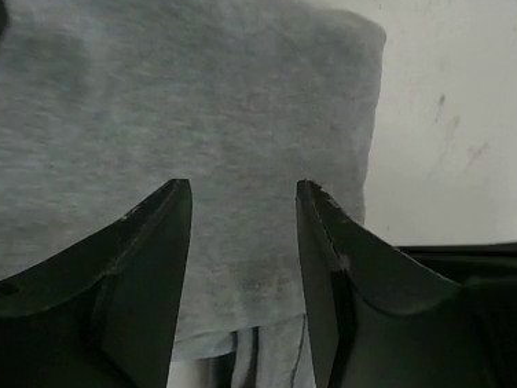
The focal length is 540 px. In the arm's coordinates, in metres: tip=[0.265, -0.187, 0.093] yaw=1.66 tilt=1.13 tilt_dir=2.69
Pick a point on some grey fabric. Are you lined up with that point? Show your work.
Grey fabric: pixel (107, 62)
Going straight down, the gripper lands at: (91, 177)
Gap right in the image ~ 0.004 m
Gap up in the image ~ 0.044 m
Image right, in the arm's axes = (cos(yaw), sin(yaw)) = (cos(1.66), sin(1.66)) = (-0.089, 0.996)
Image up, in the arm's axes = (-sin(yaw), cos(yaw)) = (-0.996, -0.089)
Move = gap right * image right + gap up * image up = 0.004 * (-0.089, 0.996) + 0.044 * (-0.996, -0.089) = (-0.044, 0.000) m
New position = tip + move = (0.265, -0.187) + (-0.044, 0.000) = (0.221, -0.187) m
Length of the move = sqrt((-0.044)**2 + 0.000**2) = 0.044 m
Lined up (within 0.02 m)? 0.044 >= 0.02, so no
